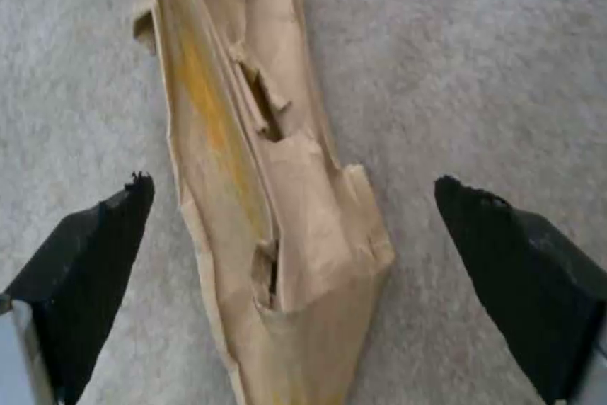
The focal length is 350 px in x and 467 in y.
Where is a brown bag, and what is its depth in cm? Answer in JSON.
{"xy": [294, 253], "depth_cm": 13.6}
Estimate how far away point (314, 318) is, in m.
0.137
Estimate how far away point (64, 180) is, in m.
0.218
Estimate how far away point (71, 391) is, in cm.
7.4
